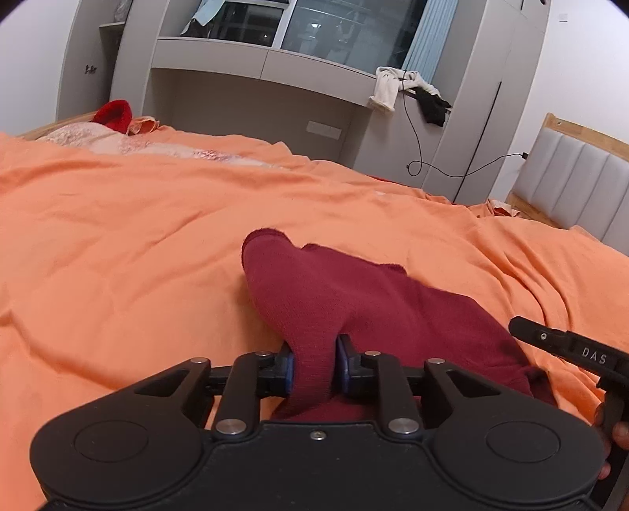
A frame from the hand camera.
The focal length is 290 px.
[request] Does pixel [285, 499] lie beyond 6.6 cm of the camera? Answer yes or no.
[reply] no
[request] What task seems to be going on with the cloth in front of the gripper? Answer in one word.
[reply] Folding
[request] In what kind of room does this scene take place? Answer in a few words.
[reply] A bedroom
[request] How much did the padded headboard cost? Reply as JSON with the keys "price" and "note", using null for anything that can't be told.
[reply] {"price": null, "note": "The photo doesn't show what the headboard cost."}
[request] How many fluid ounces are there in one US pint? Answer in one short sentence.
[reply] One US pint is 16 US fluid ounces.
